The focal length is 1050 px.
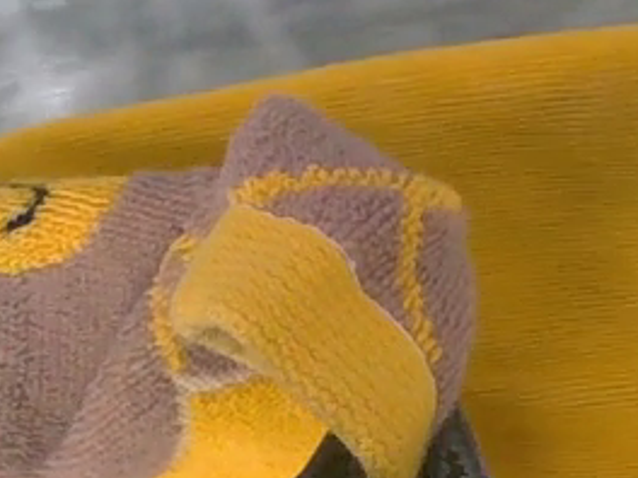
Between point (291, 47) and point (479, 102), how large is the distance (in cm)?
4.4

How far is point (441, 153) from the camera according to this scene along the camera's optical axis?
200 millimetres

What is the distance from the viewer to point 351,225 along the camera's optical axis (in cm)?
13.4

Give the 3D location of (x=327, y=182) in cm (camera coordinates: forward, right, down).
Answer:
(13.8, 0.2, -0.7)

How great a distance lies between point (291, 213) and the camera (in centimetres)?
13.5

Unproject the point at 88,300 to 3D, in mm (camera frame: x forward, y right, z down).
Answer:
(173, -36, 10)

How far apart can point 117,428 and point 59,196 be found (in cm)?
4.0

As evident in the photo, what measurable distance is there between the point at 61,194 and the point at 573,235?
0.092 metres

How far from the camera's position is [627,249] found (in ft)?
0.635

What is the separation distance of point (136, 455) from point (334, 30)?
95 millimetres

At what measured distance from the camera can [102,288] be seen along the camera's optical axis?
0.565 ft

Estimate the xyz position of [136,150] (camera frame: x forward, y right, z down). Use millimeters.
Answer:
(222, -36, -18)

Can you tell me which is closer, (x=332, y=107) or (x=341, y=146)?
(x=341, y=146)

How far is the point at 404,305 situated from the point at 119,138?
11.0 cm

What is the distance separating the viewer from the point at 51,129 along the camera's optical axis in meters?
0.234

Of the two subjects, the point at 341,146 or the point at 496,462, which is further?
the point at 496,462

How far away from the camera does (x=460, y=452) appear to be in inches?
4.41

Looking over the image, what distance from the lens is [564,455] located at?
0.672 feet

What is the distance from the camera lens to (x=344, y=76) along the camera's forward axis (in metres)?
0.205
